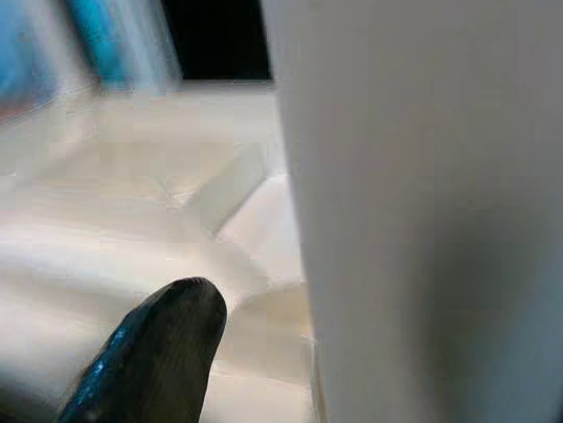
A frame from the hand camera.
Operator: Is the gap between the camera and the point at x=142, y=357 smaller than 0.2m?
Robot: Yep.
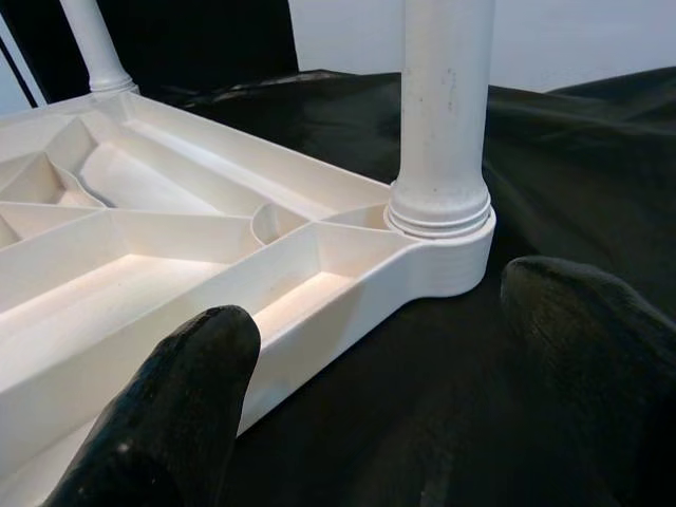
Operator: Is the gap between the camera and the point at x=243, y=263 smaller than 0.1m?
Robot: Nope.
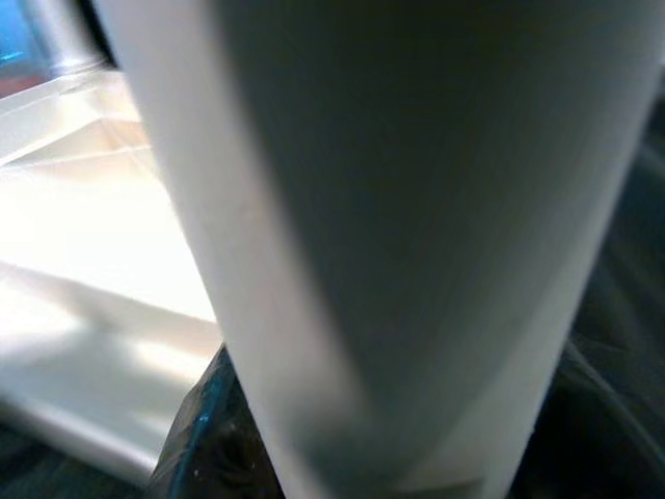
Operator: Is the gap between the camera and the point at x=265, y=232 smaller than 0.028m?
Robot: Nope.
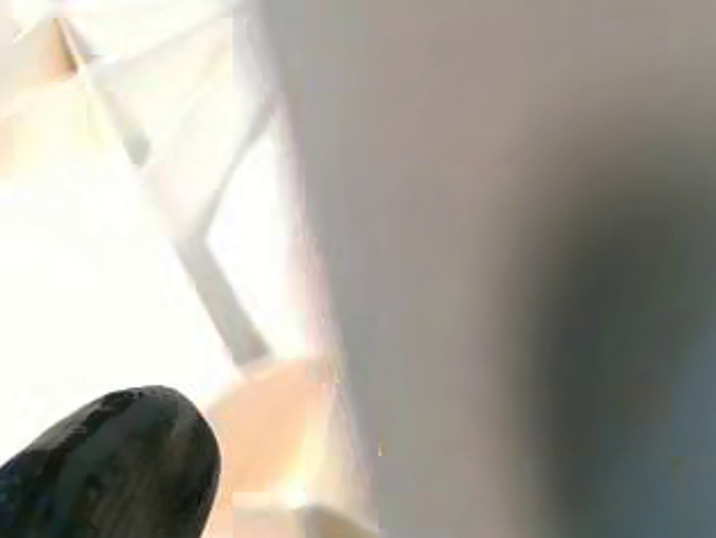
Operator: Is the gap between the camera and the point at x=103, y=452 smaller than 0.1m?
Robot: Yep.
